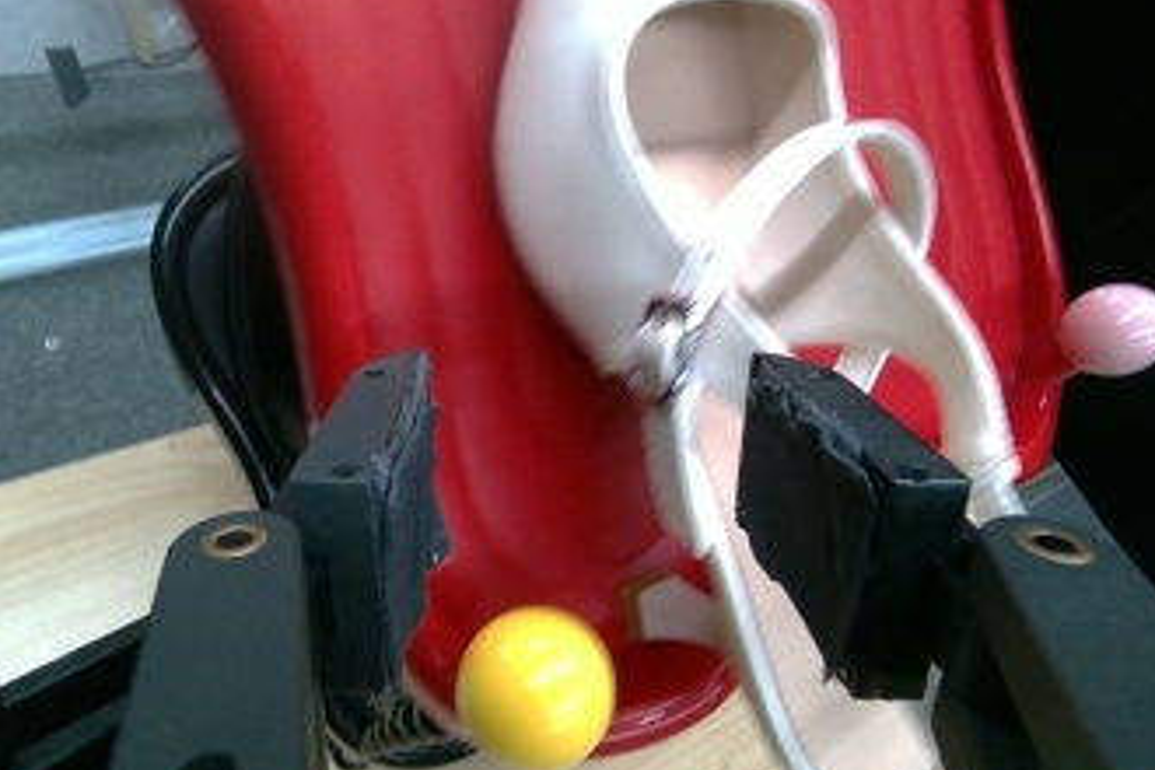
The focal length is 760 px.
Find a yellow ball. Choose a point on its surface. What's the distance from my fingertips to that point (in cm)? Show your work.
Where the fingertips would meet: pixel (582, 416), depth ≈ 11.2 cm
Yellow ball: pixel (537, 684), depth ≈ 14.3 cm
Ahead = object depth − fingertip depth = 14.3 − 11.2 = 3.1 cm
Right of the fingertips ≈ -0.6 cm
Down from the fingertips ≈ 5.1 cm
Distance = √(ahead² + right² + down²) = √(3.1² + (-0.6)² + 5.1²) = 6.0 cm
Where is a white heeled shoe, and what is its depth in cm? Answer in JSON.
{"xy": [687, 148], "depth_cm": 18.9}
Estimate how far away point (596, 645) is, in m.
0.149
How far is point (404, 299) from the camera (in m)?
0.165
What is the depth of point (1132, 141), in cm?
109.3
